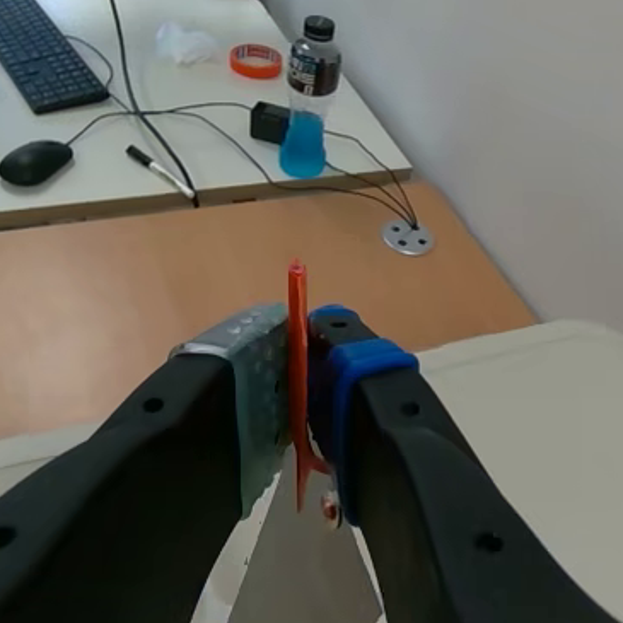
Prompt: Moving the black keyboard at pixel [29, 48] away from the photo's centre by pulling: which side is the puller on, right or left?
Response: left

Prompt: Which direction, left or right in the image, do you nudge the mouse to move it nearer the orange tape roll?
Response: right

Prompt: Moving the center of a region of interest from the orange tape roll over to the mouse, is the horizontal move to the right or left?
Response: left

